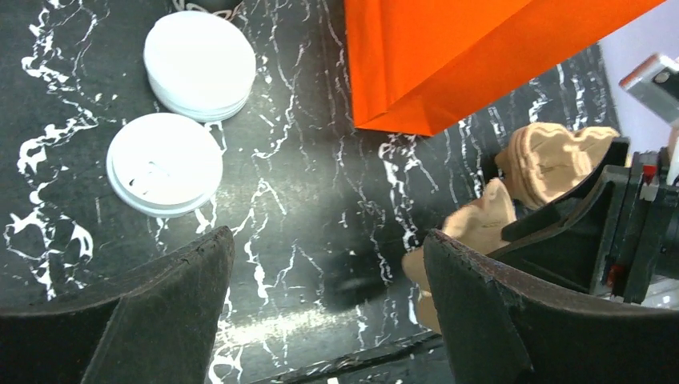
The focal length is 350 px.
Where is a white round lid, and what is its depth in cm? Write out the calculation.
Location: (163, 156)
Endpoints: (164, 113), (164, 216)
Size in pixels = 216 - 113 = 103 px
Actual size ≈ 8.7 cm
Depth = focal length × actual size / size in pixels = 350 × 8.7 / 103 = 29.6 cm
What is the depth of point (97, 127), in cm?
28.2
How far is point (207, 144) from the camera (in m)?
0.303
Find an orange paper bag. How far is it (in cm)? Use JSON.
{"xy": [444, 54], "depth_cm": 26.6}
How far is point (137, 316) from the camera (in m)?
0.077
